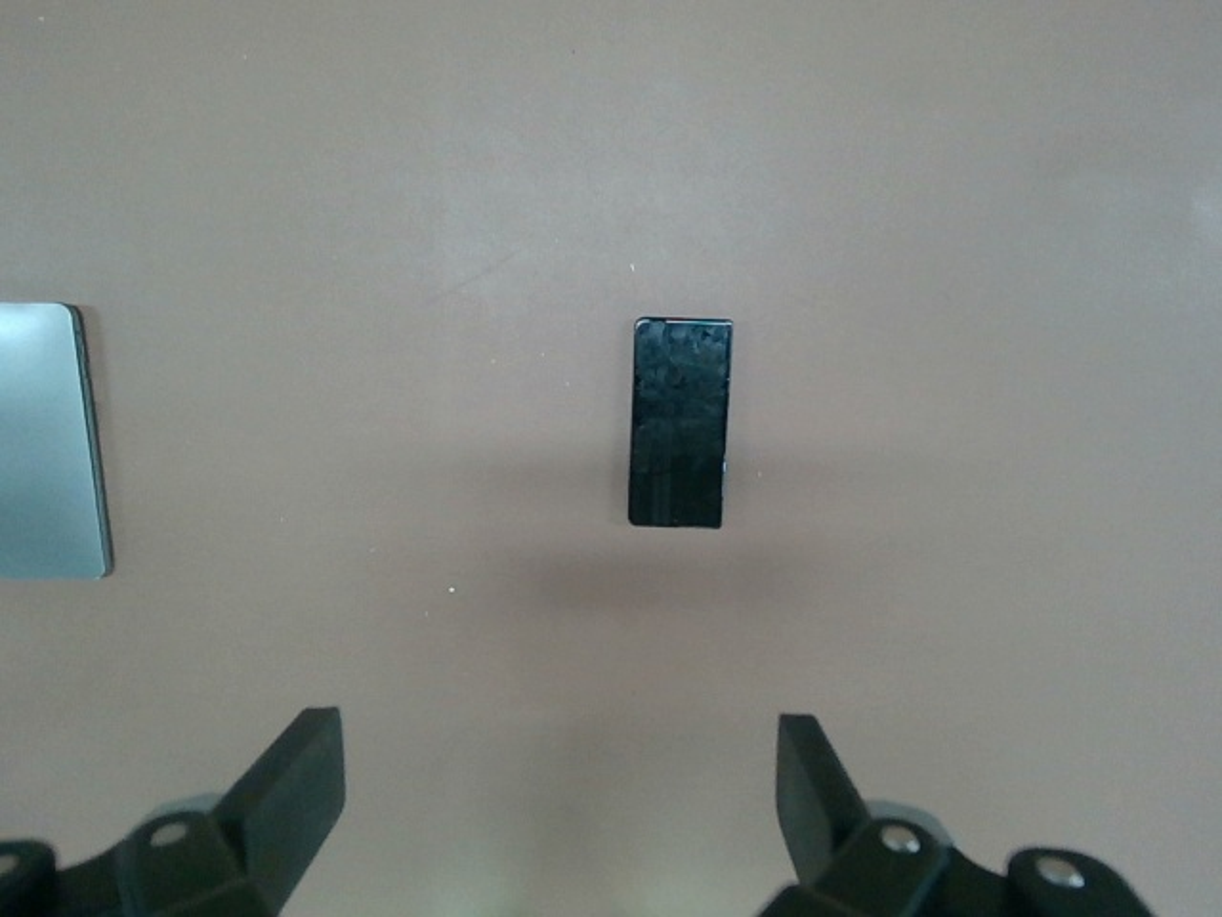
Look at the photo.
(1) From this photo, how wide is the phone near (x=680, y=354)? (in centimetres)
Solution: 7.1 centimetres, roughly.
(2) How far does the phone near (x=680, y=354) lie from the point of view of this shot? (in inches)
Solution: 21.6 inches from the camera.
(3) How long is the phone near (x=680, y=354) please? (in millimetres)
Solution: Estimated 157 millimetres.
